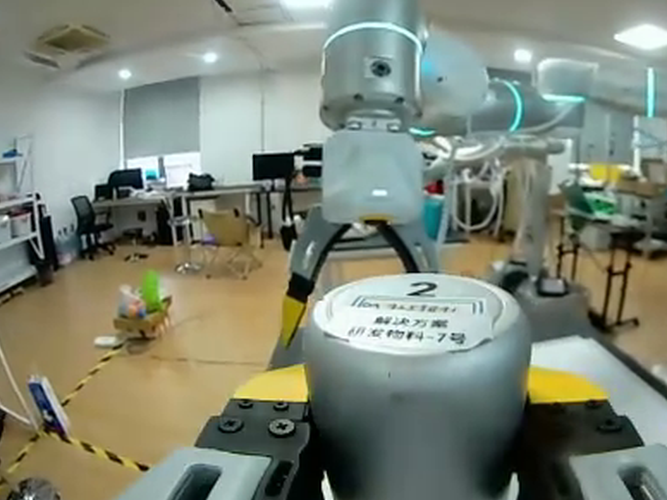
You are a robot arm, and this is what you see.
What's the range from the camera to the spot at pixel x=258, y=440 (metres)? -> Approximately 0.07 metres.
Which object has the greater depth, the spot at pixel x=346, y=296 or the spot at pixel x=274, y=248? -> The spot at pixel x=274, y=248.
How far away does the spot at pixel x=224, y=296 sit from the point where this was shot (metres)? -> Approximately 3.15 metres.
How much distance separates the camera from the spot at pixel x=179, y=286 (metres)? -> Approximately 3.43 metres.
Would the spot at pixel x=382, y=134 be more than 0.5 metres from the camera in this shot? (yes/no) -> No.
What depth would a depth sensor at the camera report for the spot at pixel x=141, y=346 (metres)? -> Approximately 2.25 metres.
